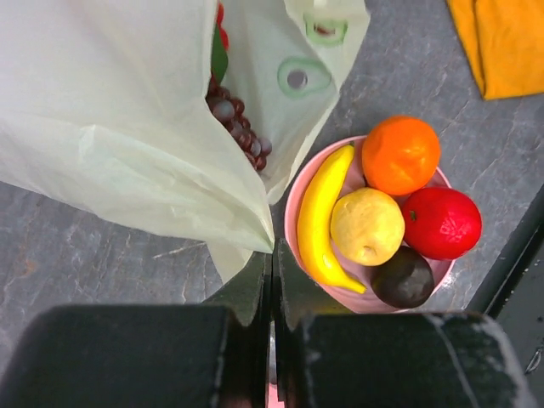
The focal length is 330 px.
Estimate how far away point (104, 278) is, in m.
0.369
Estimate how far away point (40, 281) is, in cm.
36.3
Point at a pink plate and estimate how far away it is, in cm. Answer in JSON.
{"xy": [361, 303], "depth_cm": 36.5}
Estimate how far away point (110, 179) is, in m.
0.136
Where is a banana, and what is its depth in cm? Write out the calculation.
Pixel: (320, 261)
Endpoints: (323, 163), (333, 285)
Size in the image = √((333 − 323)² + (285 − 163)²) = 122 px
Actual size ≈ 13.2 cm
Distance from the camera = focal length × actual size ÷ size in the image = 330 × 13.2 ÷ 122 = 35.7 cm
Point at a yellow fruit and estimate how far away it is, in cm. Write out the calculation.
Pixel: (367, 221)
Endpoints: (350, 193), (385, 261)
Size in the image = √((385 − 350)² + (261 − 193)²) = 76 px
Actual size ≈ 7.6 cm
Distance from the camera = focal length × actual size ÷ size in the image = 330 × 7.6 ÷ 76 = 33.0 cm
